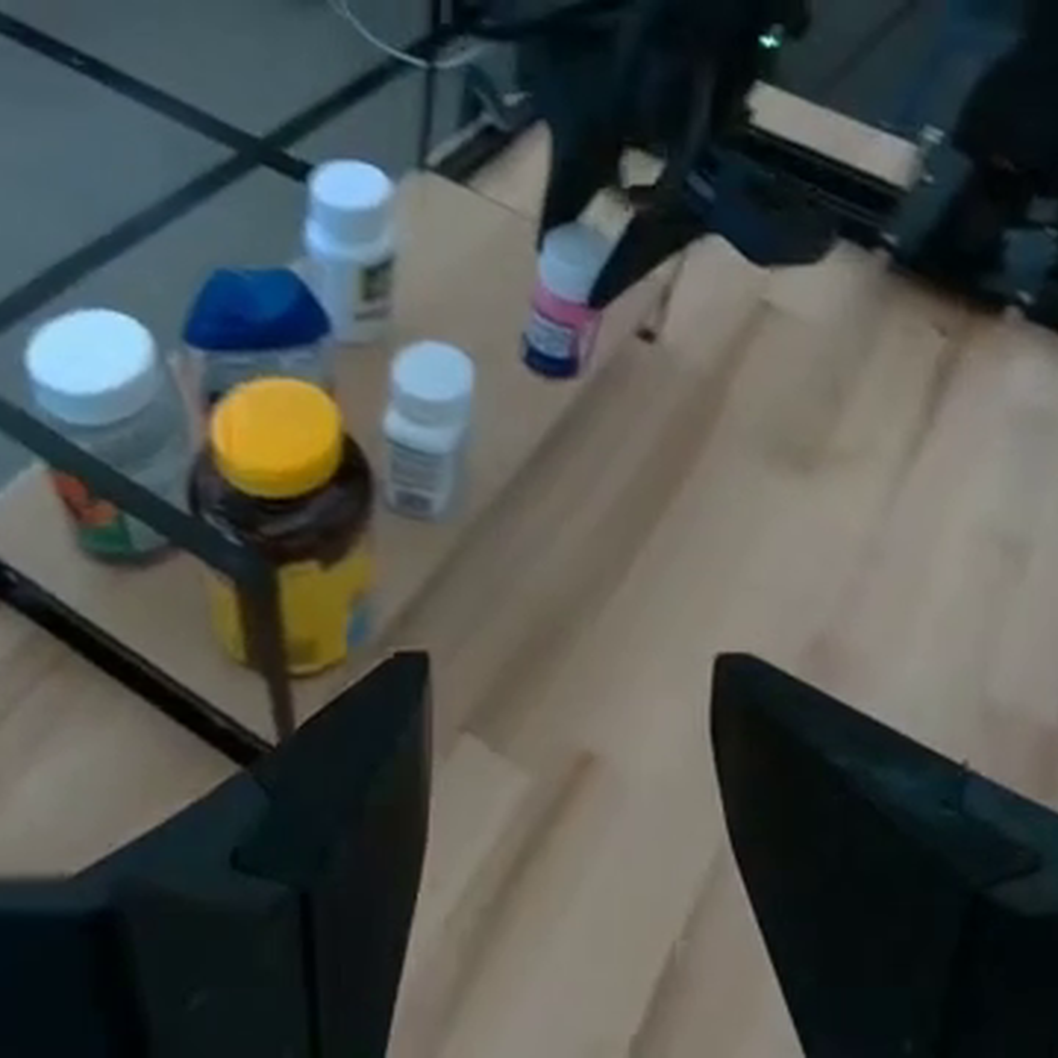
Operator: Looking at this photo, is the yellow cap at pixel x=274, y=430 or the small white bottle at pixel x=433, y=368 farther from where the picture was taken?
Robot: small white bottle
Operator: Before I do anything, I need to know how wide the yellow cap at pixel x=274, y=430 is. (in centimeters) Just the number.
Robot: 4.7
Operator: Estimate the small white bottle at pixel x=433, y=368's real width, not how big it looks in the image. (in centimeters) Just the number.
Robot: 3.9
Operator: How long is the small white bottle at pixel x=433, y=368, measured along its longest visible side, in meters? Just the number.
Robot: 0.090
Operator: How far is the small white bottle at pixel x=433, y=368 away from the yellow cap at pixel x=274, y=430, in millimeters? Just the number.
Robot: 121
